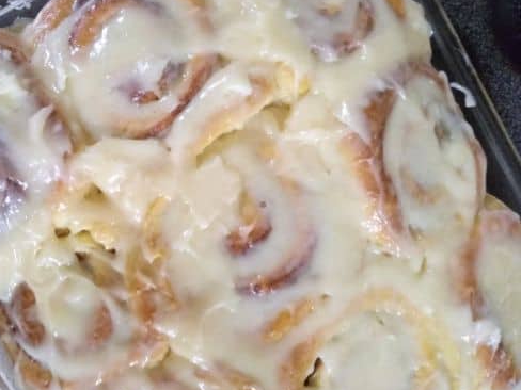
the cinnamon roll at pixel [410, 159] breadth (millimetres): 80
